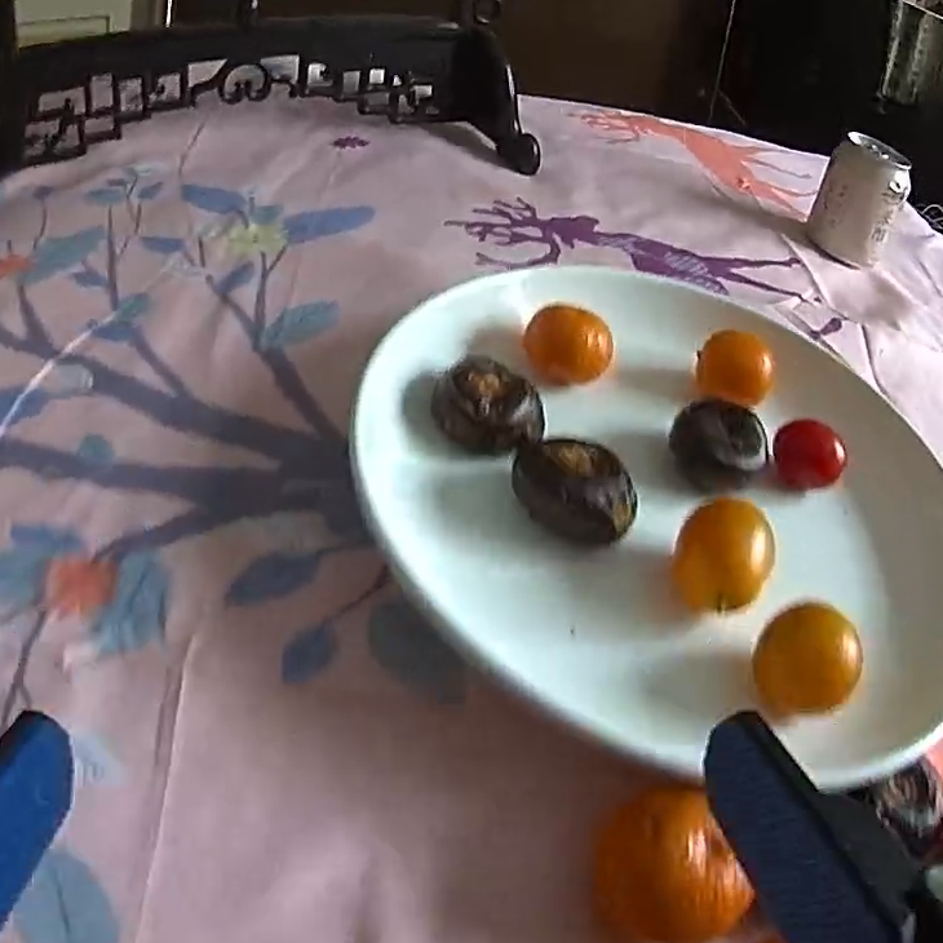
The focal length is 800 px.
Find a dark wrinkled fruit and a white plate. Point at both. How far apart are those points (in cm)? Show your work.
Dark wrinkled fruit: pixel (575, 490), depth ≈ 25.6 cm
White plate: pixel (575, 629), depth ≈ 24.4 cm
Gap in the image plane ≈ 4.4 cm
Depth gap = 25.6 - 24.4 = 1.2 cm
Straight-line distance = √(gap in the image plane² + depth gap²) = √(4.4² + 1.2²) = 4.6 cm
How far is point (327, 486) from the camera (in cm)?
28.6
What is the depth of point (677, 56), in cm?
104.7
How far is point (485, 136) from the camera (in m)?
0.563
